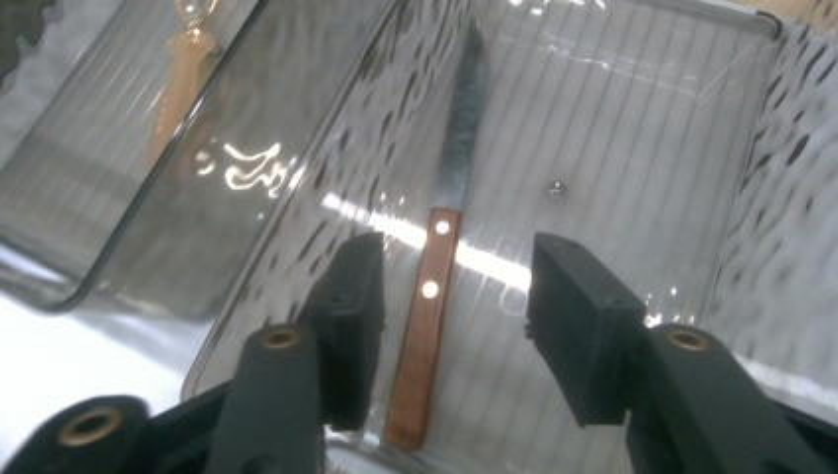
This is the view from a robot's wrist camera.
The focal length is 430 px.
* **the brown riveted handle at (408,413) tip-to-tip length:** 100mm
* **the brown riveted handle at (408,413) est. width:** 13mm
